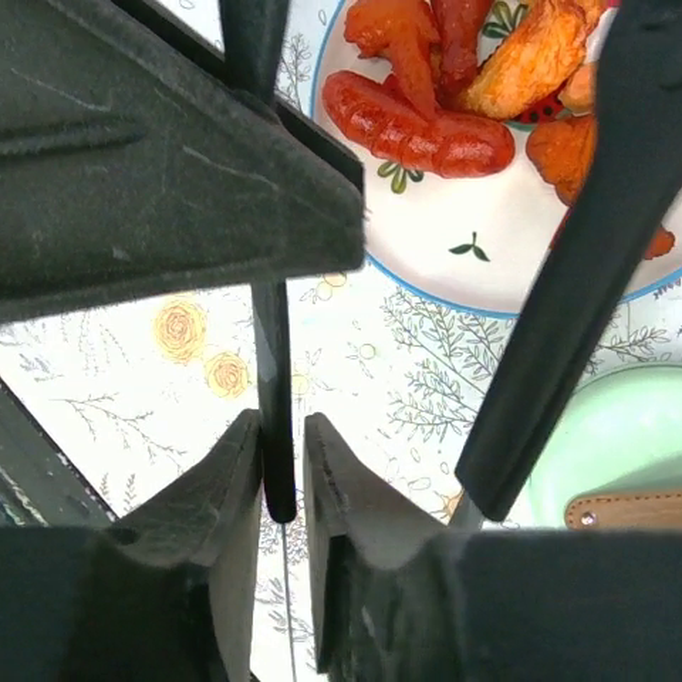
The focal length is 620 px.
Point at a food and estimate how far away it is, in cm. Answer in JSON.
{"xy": [455, 145], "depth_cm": 26.5}
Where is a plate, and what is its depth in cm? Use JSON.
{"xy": [438, 216], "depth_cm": 29.5}
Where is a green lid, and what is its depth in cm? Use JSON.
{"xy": [664, 425], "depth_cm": 24.7}
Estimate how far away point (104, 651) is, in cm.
3.7
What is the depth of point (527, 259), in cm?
28.0
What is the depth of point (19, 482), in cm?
40.1
